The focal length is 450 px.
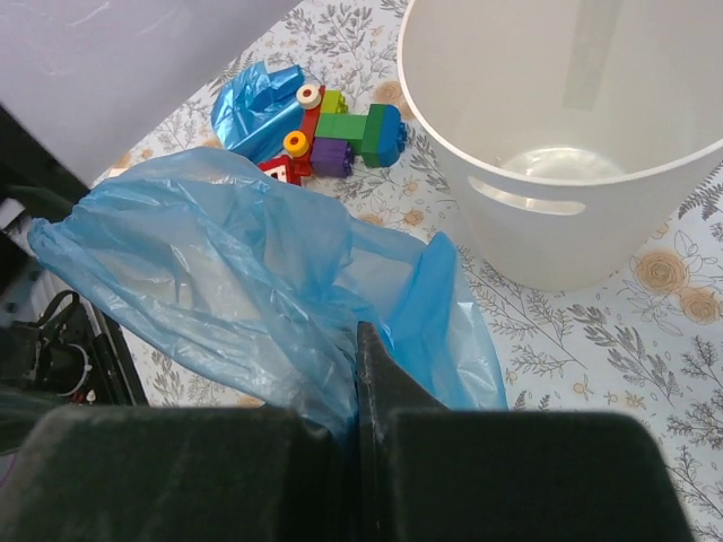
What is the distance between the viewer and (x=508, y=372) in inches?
16.13

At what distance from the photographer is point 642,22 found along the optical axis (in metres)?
0.298

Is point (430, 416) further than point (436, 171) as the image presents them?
No

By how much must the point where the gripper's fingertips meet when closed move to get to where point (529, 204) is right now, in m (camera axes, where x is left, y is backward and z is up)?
(-0.091, -0.089, 0.057)

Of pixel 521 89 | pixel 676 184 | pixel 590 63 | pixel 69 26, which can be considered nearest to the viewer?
pixel 676 184

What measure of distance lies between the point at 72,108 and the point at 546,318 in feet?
2.288

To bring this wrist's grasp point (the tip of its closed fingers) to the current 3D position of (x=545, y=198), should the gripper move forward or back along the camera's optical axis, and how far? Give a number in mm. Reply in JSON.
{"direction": "forward", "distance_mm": 68}

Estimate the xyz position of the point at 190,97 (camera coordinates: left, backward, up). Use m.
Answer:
(0.282, -0.723, 0.293)

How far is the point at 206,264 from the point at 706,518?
16.28 inches

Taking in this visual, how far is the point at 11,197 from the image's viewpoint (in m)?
0.202

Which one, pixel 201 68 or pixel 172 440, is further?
pixel 201 68

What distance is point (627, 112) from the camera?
36.2cm

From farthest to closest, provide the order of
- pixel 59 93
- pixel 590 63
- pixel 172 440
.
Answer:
pixel 59 93 → pixel 590 63 → pixel 172 440

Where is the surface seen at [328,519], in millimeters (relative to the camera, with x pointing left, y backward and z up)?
(5, -62, -35)

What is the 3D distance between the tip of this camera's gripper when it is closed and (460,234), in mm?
338

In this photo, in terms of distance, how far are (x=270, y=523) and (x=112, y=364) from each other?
24.82 inches

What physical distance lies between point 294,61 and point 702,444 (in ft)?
2.068

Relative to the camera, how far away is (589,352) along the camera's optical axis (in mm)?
392

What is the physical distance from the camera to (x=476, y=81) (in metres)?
0.341

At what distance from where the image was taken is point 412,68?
259 millimetres

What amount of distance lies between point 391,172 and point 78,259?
42.5cm

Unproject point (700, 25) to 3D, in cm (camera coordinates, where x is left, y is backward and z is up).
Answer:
(-20.3, -26.3, 15.0)

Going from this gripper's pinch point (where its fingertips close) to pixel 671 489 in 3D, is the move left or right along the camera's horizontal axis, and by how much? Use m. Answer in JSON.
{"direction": "right", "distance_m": 0.023}

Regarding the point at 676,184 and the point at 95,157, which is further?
the point at 95,157

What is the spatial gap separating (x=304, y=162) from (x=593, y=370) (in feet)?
1.197

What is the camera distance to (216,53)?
69.8 cm

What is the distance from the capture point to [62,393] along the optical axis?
1.796 ft
